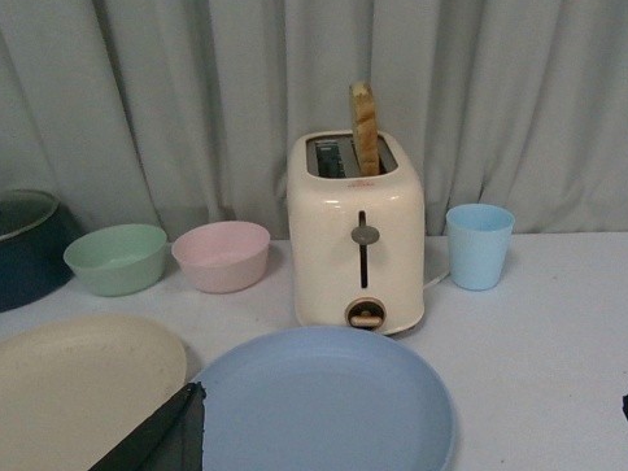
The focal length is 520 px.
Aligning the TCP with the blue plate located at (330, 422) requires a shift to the left.
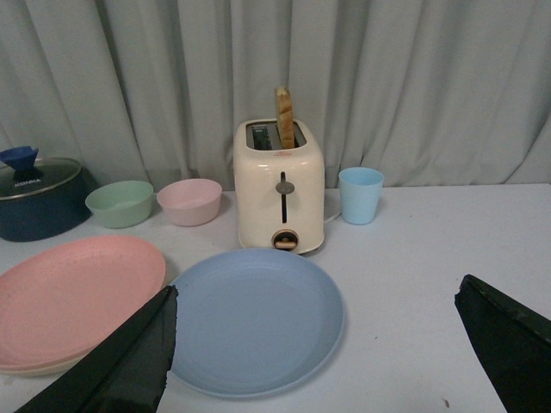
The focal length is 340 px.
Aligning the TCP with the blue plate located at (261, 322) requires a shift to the left.
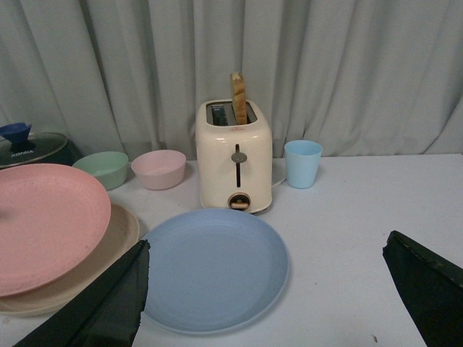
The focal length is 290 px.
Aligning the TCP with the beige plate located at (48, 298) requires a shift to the left.
